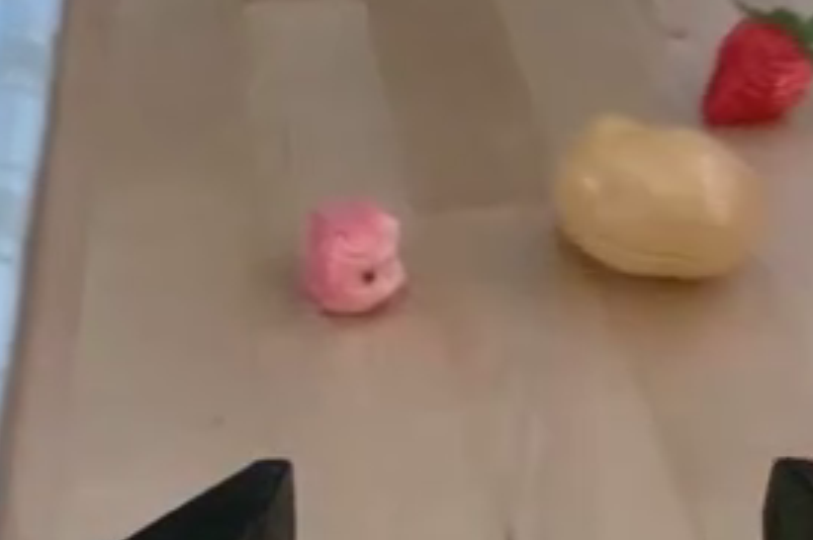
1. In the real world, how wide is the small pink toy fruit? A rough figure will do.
About 1 in
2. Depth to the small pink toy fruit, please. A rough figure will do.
About 10 in
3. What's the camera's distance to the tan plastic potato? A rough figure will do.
About 10 in
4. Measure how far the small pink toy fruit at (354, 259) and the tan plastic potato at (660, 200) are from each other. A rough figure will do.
About 3 in
